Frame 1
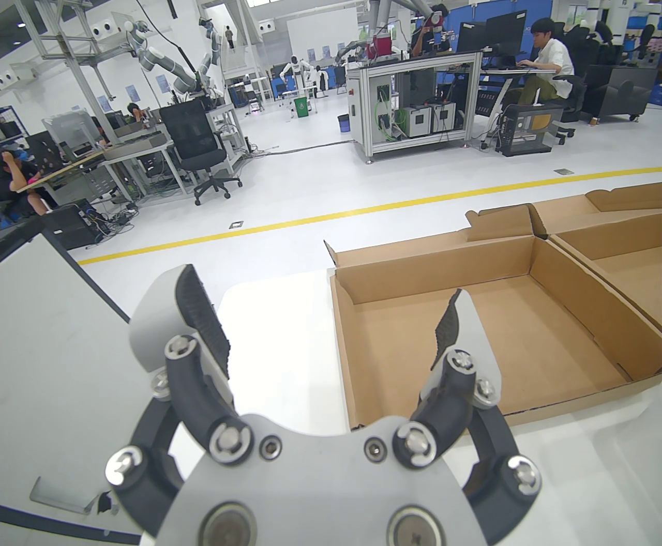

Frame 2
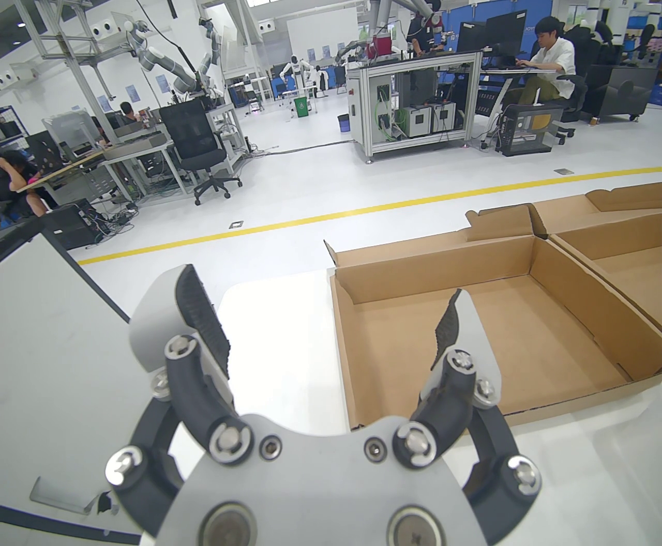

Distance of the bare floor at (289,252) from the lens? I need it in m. 1.82 m.
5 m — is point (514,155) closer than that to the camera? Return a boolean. True
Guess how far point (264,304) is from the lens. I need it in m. 0.45 m.
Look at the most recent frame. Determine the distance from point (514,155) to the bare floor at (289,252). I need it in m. 2.56 m.
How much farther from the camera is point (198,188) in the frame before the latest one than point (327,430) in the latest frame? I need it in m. 2.71 m.
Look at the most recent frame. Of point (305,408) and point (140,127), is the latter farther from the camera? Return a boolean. True
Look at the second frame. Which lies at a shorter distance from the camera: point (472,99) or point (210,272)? Point (210,272).
